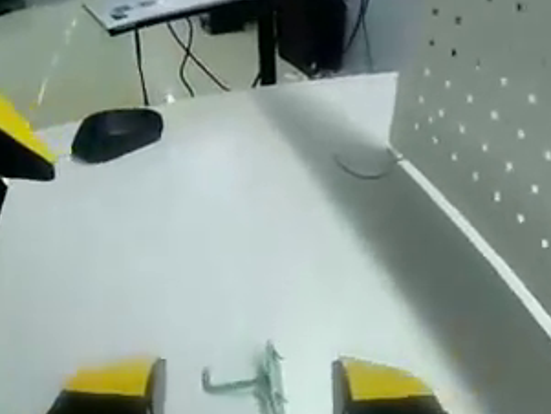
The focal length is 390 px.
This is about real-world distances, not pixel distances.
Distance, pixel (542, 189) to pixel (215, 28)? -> Approx. 365 cm.
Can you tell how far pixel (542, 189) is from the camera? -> Approx. 21 cm.
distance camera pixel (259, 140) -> Approx. 39 cm.
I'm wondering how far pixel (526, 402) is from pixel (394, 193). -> Approx. 21 cm.
